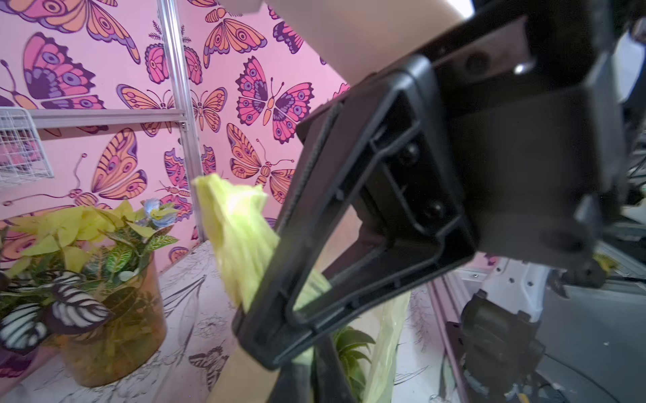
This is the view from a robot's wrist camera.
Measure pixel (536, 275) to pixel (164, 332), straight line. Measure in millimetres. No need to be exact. About 632 millimetres, straight-line.
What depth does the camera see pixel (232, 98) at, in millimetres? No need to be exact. 662 millimetres or so.
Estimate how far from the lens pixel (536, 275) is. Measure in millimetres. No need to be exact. Looks like 297 millimetres.
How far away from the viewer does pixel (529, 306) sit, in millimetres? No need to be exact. I'd say 293 millimetres.
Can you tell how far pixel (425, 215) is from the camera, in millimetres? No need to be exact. 80 millimetres.
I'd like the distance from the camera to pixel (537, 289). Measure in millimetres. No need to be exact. Its depth is about 297 millimetres.
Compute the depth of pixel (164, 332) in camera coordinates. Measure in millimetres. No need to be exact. I'd say 454 millimetres.
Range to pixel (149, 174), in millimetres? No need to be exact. Roughly 626 millimetres.
